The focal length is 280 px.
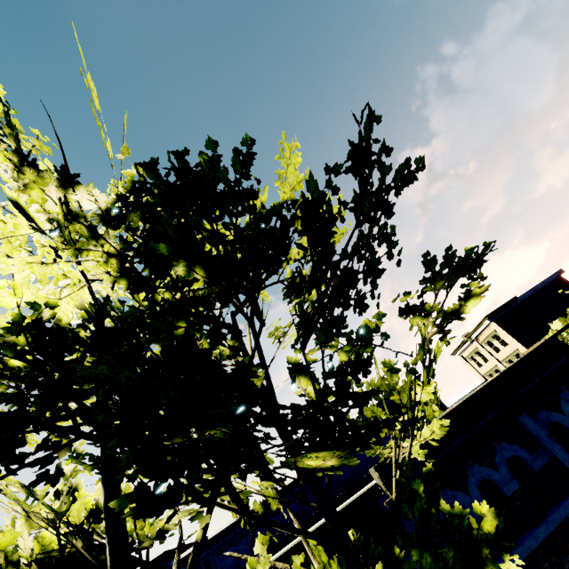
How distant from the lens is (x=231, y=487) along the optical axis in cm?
346

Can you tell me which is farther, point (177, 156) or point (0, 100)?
point (0, 100)

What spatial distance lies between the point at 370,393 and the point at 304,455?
1323mm

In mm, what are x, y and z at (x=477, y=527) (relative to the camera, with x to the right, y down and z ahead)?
(1771, 2227, 2605)

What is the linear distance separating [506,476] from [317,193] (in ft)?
28.4

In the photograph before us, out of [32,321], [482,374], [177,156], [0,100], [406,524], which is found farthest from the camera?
[482,374]

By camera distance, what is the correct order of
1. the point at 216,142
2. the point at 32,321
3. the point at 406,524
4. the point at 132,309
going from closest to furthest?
1. the point at 132,309
2. the point at 32,321
3. the point at 216,142
4. the point at 406,524

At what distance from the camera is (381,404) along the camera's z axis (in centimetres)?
3994

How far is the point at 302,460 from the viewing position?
3258 mm

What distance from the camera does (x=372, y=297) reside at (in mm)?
3896

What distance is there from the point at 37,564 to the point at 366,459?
17232 millimetres

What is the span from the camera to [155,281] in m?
4.64

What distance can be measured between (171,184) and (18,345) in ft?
7.44

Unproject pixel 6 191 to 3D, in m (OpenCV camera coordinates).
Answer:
(-3.45, -1.15, 3.53)

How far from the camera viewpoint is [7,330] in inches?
101

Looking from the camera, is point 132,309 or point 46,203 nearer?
point 132,309

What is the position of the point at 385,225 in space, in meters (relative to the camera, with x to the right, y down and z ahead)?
(1.43, -0.84, 4.02)

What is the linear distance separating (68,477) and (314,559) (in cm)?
412

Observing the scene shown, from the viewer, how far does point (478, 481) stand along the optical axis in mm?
6879

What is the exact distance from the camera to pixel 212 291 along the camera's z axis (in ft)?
16.3

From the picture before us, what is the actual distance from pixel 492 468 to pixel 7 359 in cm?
1032

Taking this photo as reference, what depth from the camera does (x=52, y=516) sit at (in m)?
4.22

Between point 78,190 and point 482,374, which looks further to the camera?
point 482,374
